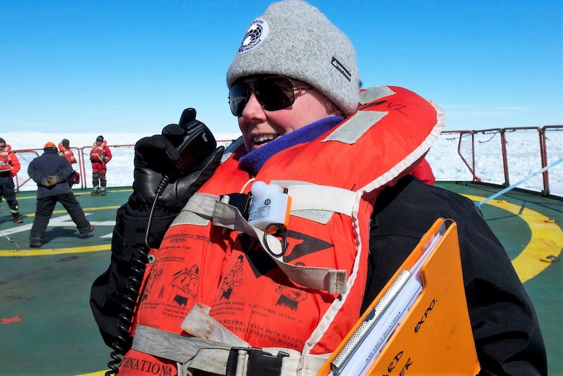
Q1. quick q: the life jacket strap at x=270, y=242 under 40 cm from the cam?
A1. no

Q2. Would you say the sunglass lens at x=274, y=93 lies more than 200 cm from where the camera is?
A2. no

Q3. What distance separates the black sunglasses from the camera? [centimetres] Digits only.
A3. 97.5

Q4. Find the depth of the purple fleece collar. [centimetres] Digits only.
A4. 95.2

Q5. Could you tell me how far apart the purple fleece collar at x=285, y=142 and the black glove at x=163, y=165 really are? [centimetres] Digits only.
A5. 23.2

Q6. I wonder if the spot at x=226, y=238 is further away from the camera than the spot at x=183, y=146.
A6. no

Q7. Of the two, the black glove at x=163, y=165 and the spot at x=412, y=315, which one is farther back?
A7. black glove at x=163, y=165

